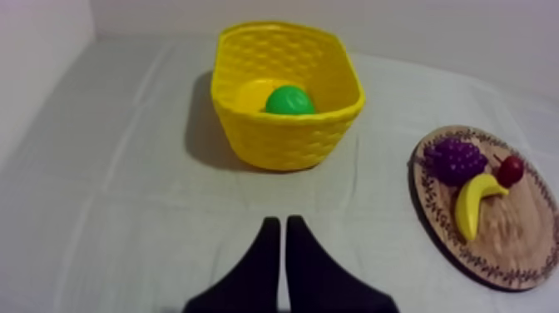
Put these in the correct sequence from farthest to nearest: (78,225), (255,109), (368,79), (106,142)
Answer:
(368,79), (255,109), (106,142), (78,225)

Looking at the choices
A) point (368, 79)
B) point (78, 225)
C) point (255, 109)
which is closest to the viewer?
point (78, 225)

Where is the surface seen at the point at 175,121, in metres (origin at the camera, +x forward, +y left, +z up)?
(0.485, 0.162, 0.060)

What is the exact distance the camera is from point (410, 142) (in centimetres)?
51.5

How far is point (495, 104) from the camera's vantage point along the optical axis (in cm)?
64.5

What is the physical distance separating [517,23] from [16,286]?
3.537 ft

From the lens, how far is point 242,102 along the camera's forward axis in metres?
0.52

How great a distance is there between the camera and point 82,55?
1.918ft

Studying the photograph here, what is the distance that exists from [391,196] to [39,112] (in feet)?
2.03

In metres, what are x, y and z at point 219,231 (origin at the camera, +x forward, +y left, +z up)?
(0.371, 0.071, -0.086)

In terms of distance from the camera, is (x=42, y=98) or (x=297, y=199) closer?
(x=297, y=199)

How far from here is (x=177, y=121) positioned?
19.09 inches

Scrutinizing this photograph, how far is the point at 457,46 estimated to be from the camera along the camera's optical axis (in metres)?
0.65

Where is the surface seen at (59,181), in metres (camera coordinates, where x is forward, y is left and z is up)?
(0.386, 0.318, -0.032)

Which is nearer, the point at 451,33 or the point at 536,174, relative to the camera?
the point at 536,174

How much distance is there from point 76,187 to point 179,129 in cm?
18.0

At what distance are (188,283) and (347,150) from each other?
0.30 meters

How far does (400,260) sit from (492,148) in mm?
337

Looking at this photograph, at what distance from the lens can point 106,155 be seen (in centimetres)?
42.7

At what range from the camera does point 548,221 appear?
1.352 ft

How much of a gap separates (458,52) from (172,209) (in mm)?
707

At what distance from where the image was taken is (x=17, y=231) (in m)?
0.32

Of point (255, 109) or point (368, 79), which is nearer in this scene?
point (255, 109)
